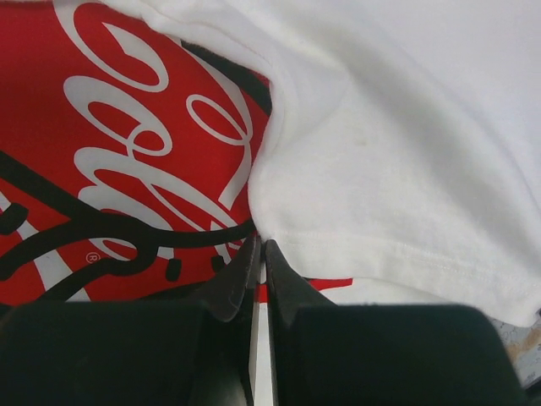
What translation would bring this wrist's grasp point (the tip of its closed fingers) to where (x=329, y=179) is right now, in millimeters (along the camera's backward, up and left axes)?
(-15, 31, -34)

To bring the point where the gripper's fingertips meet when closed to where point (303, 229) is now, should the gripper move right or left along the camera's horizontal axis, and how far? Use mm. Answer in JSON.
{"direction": "right", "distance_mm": 22}

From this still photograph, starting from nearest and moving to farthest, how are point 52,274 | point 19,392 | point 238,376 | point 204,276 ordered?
point 19,392
point 238,376
point 52,274
point 204,276

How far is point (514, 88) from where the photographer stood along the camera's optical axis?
0.196 meters

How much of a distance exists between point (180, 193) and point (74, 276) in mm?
53

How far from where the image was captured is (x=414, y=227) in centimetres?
18.8

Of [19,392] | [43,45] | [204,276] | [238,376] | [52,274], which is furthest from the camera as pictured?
[204,276]

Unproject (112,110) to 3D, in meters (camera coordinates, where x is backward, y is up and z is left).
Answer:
(-0.118, 0.034, 0.054)

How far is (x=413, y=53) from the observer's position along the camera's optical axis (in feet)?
0.528

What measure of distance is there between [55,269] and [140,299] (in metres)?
0.036

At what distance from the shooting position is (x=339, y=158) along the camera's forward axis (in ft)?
0.533

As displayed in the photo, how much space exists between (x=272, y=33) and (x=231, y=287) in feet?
0.328

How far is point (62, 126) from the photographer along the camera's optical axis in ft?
0.373

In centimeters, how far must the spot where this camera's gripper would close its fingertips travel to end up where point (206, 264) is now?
2.7

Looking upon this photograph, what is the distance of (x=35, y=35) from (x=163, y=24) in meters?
0.040

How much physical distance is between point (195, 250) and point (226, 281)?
0.059m

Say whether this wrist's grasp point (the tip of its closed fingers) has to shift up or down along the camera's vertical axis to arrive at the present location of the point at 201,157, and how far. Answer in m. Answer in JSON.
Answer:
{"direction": "up", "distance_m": 0.038}

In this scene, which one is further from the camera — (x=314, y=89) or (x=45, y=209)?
(x=314, y=89)

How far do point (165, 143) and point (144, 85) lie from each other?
22mm

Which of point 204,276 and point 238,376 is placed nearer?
point 238,376

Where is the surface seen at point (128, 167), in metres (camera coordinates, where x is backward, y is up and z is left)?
(-0.126, 0.015, 0.052)

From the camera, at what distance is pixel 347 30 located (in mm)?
136

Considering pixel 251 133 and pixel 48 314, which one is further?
pixel 251 133

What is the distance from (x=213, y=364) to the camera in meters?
0.043

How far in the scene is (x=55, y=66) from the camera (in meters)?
0.108

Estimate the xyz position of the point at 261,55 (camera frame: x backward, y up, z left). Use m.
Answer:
(-0.126, 0.058, 0.001)

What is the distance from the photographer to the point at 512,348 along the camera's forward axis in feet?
1.021
